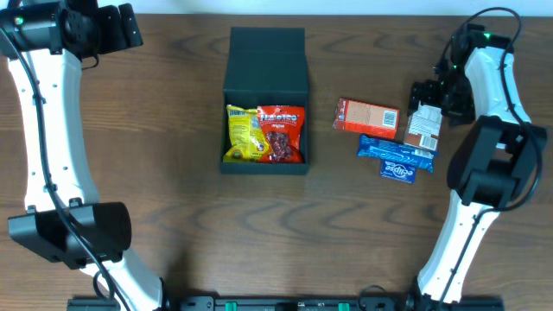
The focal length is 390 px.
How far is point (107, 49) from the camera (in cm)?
62.3
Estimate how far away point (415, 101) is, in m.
0.875
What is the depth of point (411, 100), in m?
0.876
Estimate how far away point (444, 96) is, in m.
0.816
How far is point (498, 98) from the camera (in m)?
0.590
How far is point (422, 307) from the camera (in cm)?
67.4
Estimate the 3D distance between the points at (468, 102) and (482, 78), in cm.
22.6
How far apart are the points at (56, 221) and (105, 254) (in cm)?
7.1
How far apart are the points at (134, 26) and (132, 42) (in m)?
0.026
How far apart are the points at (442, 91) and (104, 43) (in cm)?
64.4
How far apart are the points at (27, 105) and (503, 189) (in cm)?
63.2
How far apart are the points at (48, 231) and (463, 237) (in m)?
0.588
